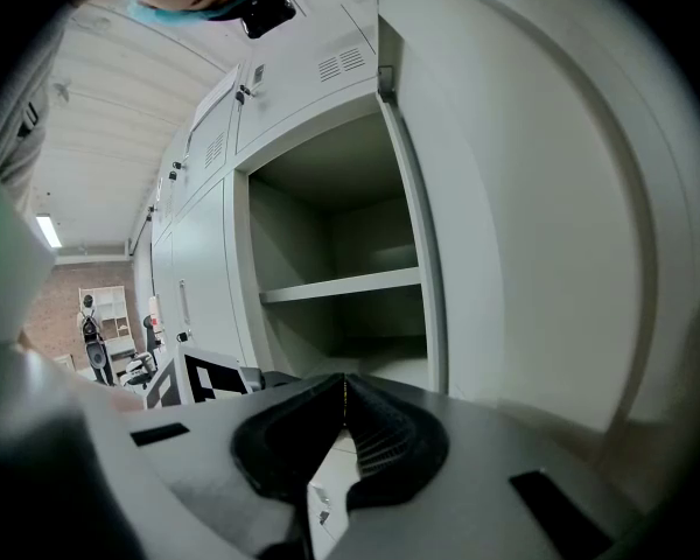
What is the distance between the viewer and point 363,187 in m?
0.42

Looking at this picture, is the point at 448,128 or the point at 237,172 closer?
the point at 448,128

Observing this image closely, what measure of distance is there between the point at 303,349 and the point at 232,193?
340 mm

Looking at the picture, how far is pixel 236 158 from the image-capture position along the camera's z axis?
0.747 feet

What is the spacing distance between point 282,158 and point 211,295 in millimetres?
276

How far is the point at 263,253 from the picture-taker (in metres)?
0.31

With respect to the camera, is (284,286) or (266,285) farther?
(284,286)

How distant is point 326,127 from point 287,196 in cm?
23.7

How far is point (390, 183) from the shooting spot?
41.9 cm

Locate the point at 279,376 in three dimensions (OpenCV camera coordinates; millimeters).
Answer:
(-88, 120, 196)

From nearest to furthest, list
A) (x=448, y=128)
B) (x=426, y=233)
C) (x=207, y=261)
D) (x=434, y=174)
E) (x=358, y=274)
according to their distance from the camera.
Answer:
(x=448, y=128) < (x=434, y=174) < (x=426, y=233) < (x=207, y=261) < (x=358, y=274)

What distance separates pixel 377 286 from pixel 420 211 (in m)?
0.10

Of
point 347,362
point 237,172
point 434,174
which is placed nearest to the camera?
point 434,174

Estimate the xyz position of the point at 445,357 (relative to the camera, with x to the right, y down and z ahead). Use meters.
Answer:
(0.088, 0.071, 0.144)

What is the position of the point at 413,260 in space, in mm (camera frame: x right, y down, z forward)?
(191, -58, 511)

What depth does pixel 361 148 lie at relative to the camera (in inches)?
10.86

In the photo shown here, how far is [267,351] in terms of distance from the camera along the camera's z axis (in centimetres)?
25.0

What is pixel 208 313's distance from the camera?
0.902 feet

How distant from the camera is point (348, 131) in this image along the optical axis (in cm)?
22.9

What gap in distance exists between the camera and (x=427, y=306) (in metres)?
0.14

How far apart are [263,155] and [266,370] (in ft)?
1.08

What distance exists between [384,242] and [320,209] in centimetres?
22.5

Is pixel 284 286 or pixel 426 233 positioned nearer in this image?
pixel 426 233
